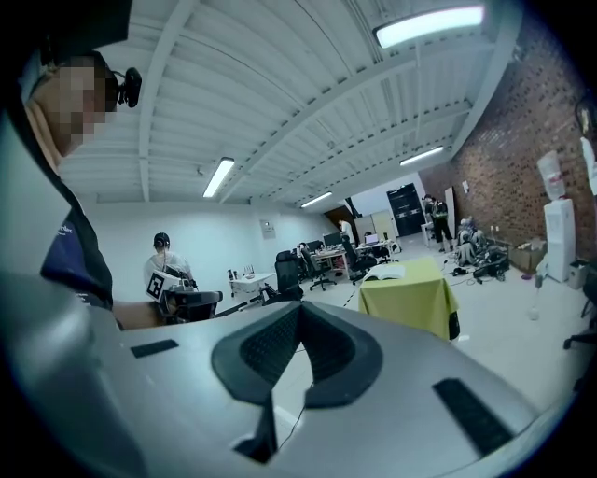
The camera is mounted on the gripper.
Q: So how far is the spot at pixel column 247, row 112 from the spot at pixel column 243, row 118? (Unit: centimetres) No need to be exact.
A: Approximately 10 centimetres.
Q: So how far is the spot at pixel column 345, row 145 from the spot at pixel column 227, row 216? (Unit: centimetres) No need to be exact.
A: Approximately 319 centimetres.
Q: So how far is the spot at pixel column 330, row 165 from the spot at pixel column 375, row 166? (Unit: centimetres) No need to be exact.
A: Approximately 179 centimetres.
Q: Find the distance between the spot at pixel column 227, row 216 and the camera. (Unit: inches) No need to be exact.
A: Approximately 130 inches.
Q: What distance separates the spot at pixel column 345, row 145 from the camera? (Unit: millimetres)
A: Approximately 2531 millimetres.
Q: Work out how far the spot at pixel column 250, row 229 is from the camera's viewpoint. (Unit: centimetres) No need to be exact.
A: Approximately 371 centimetres.
